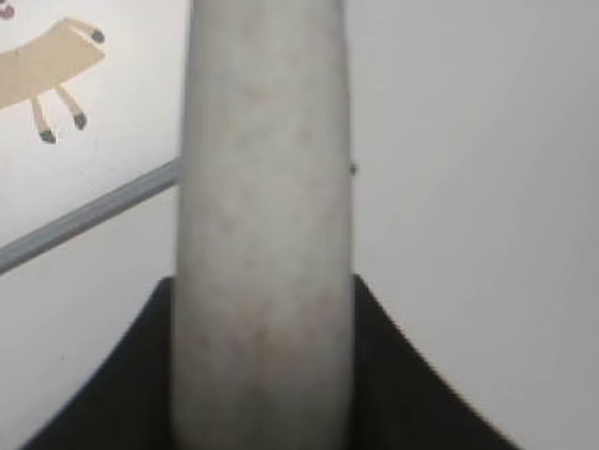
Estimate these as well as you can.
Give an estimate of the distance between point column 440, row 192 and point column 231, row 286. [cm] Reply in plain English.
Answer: The distance from point column 440, row 192 to point column 231, row 286 is 33.3 cm.
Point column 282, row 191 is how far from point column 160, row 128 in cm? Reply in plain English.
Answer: In the real scene, point column 160, row 128 and point column 282, row 191 are separated by 30.4 cm, point to point.
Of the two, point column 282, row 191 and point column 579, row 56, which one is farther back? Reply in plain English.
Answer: Given point column 282, row 191 and point column 579, row 56, the farther one from the lens is point column 579, row 56.
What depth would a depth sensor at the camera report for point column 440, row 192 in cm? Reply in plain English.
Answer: The depth of point column 440, row 192 is 40.7 cm.
